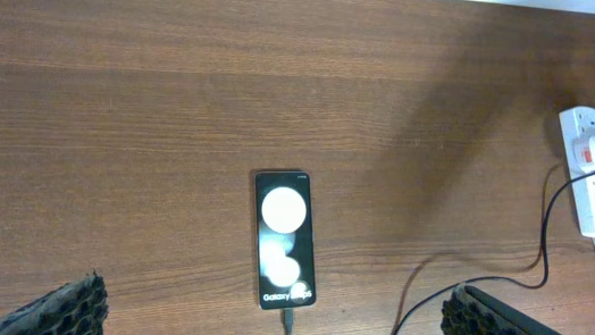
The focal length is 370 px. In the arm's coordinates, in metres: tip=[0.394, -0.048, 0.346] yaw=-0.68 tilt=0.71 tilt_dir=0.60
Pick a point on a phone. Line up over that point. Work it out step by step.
Phone: at (285, 242)
Where the gripper would land: (210, 264)
Gap right in the image ≈ 0.090 m
Gap up in the image ≈ 0.026 m
Image right, in the arm's axes = (cos(yaw), sin(yaw)) = (cos(-0.68), sin(-0.68)) = (0.778, -0.629)
Image up, in the arm's axes = (-sin(yaw), cos(yaw)) = (0.629, 0.778)
Move = gap right × image right + gap up × image up = 0.090 × (0.778, -0.629) + 0.026 × (0.629, 0.778) = (0.086, -0.036) m
New position = tip + move = (0.394, -0.048) + (0.086, -0.036) = (0.480, -0.084) m
Length of the move = √(0.086² + (-0.036)²) = 0.093 m
Lined up before the move (within 0.02 m)? 0.093 ≥ 0.02, so no
